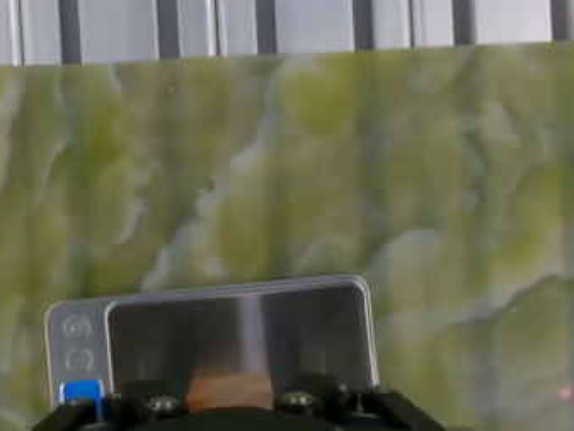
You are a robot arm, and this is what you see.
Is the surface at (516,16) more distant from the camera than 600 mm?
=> No
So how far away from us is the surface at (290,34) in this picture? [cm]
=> Its depth is about 31.5 cm.
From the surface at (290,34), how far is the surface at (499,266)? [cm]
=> Around 12.8 cm, point to point.
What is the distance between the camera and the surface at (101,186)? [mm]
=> That's 309 mm.
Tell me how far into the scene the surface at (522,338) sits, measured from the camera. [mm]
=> 322 mm.
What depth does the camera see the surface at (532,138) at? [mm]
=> I'd estimate 321 mm.
